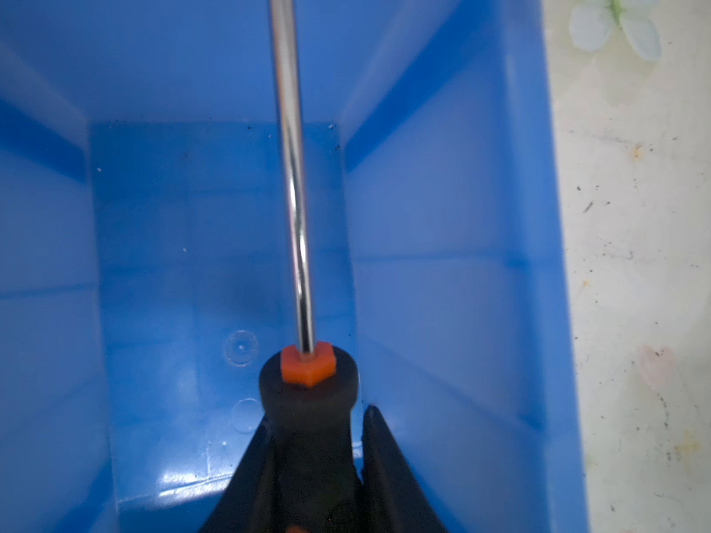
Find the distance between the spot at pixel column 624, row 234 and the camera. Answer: Approximately 24cm.
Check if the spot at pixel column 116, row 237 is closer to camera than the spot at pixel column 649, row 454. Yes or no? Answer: Yes.
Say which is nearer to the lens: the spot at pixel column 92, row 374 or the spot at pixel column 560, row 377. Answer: The spot at pixel column 560, row 377.
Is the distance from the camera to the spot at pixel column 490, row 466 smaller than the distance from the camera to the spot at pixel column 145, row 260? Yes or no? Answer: Yes.
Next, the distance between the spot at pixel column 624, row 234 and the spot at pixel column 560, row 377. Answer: Approximately 23cm.
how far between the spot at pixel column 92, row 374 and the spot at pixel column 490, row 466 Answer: Approximately 15cm.
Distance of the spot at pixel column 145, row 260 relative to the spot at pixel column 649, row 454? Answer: Approximately 36cm.
